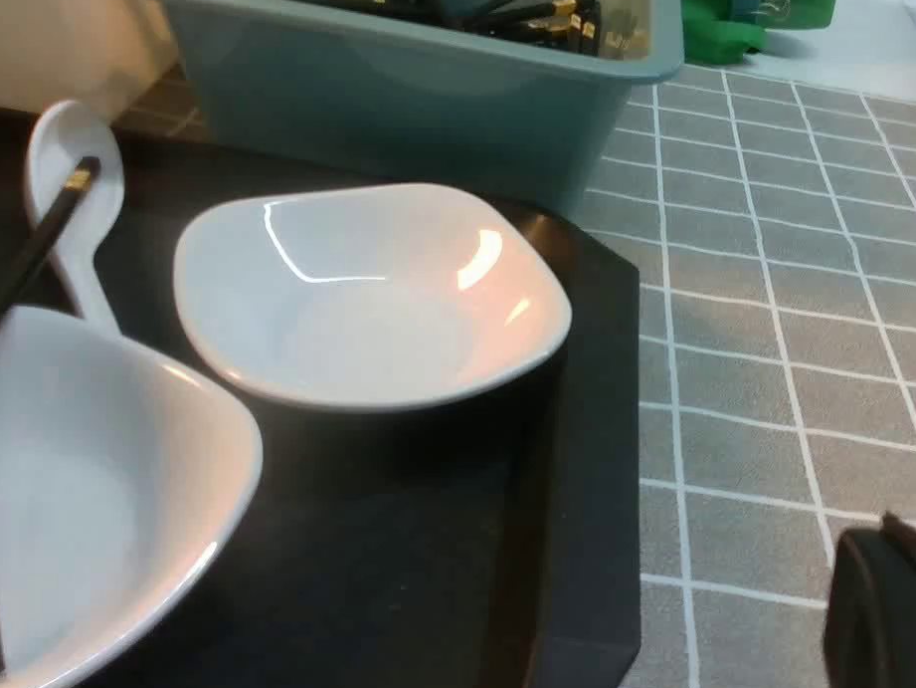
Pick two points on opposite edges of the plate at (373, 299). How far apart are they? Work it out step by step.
Real size ~ 13.3 cm
Edges: (180, 315), (559, 284)
Size in pixels = sqrt((559 - 180)**2 + (315 - 284)**2) = 380 px
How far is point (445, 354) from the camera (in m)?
0.344
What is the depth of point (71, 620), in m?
0.238
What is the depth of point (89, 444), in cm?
27.5
